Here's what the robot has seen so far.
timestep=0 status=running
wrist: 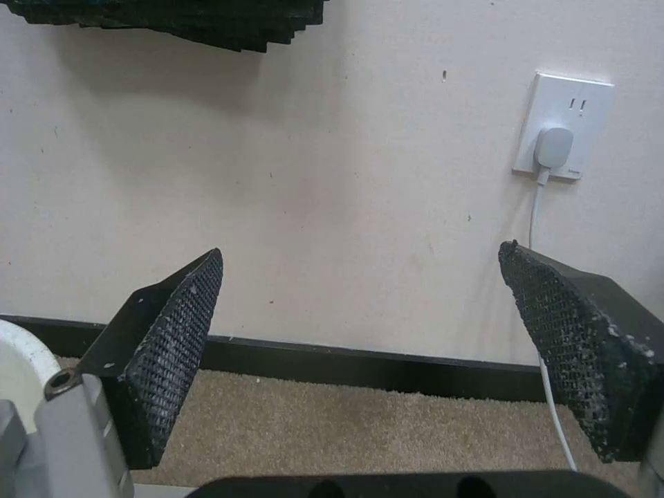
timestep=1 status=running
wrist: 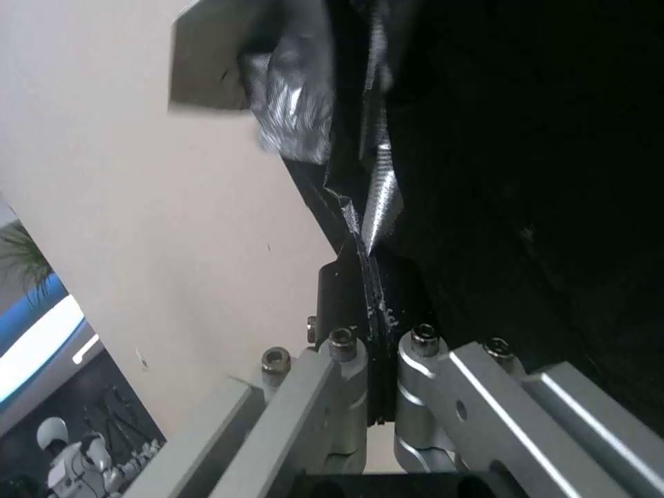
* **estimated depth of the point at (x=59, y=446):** 203.8 cm
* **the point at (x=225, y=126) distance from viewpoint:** 43.6 cm
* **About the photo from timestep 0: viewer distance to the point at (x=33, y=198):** 46.6 cm
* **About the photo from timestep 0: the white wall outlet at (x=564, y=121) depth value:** 39.8 cm
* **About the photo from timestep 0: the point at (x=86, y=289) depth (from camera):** 52.2 cm
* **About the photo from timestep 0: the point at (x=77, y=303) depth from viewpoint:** 53.2 cm
